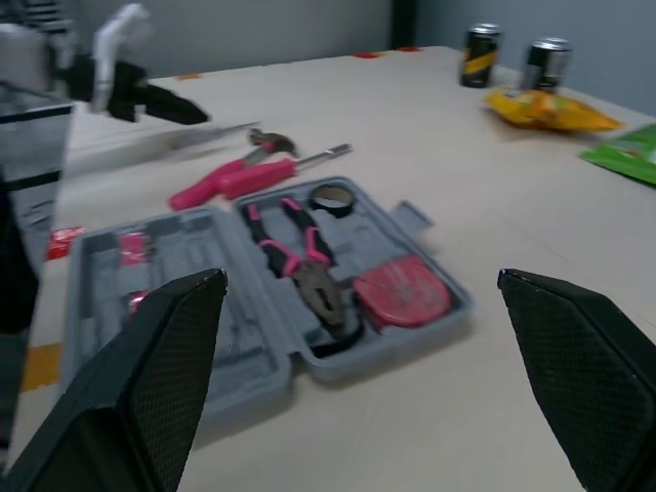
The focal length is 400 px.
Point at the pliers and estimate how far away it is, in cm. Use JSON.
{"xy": [320, 291], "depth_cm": 27.5}
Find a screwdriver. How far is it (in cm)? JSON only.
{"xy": [240, 183], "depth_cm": 40.2}
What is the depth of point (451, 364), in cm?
24.7
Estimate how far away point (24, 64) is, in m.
0.365
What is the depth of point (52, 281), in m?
0.306
